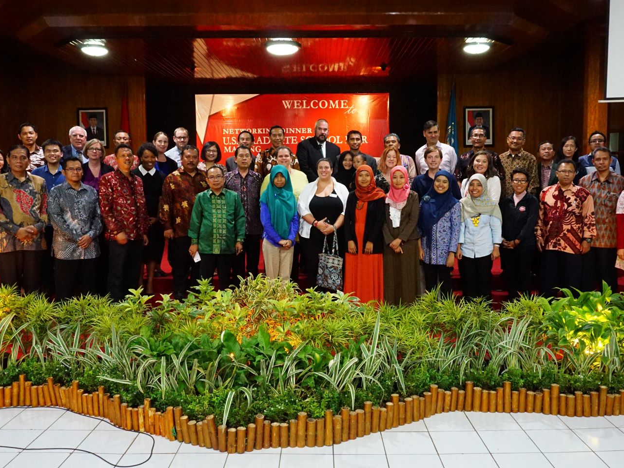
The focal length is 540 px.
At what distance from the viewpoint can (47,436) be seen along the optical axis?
2.96m

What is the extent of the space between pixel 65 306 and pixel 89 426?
93cm

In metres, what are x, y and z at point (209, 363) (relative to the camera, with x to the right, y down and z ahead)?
(-0.57, 0.71, 3.00)

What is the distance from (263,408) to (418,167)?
341cm

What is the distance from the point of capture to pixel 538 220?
178 inches

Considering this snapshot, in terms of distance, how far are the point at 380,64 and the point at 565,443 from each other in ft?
20.1

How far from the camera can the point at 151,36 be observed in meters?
6.26

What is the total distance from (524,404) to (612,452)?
544 millimetres

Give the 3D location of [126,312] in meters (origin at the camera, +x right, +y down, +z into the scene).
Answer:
(-1.21, 0.51, 3.57)

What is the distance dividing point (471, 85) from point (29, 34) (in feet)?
20.2

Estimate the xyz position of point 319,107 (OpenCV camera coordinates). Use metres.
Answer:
(0.13, -2.12, 9.04)

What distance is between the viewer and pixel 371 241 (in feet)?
14.4

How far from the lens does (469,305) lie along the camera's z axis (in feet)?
11.9

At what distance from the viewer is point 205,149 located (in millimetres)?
4826

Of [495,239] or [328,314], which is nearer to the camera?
[328,314]

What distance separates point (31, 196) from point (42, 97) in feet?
16.3

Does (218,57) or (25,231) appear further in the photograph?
(218,57)

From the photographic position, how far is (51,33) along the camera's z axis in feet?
20.3

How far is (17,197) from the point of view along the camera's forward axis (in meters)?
4.26

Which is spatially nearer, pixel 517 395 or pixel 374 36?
pixel 517 395

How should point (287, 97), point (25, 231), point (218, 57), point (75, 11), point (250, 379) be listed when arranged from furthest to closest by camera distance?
point (287, 97), point (218, 57), point (75, 11), point (25, 231), point (250, 379)

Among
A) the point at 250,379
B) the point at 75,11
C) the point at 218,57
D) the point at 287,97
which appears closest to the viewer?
the point at 250,379

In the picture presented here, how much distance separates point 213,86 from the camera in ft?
29.9
